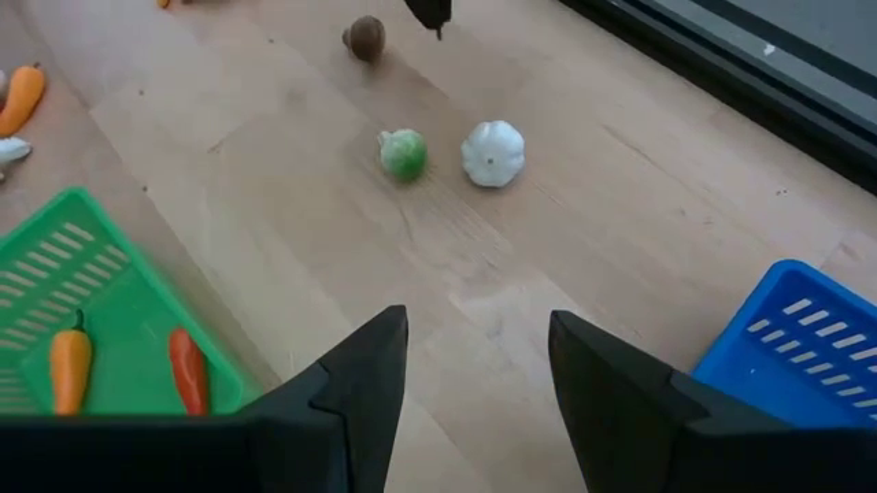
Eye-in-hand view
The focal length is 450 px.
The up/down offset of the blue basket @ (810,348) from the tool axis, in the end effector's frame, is 0.05 m down.
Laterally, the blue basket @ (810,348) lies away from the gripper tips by 0.15 m right.
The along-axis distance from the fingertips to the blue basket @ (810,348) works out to 0.07 m.
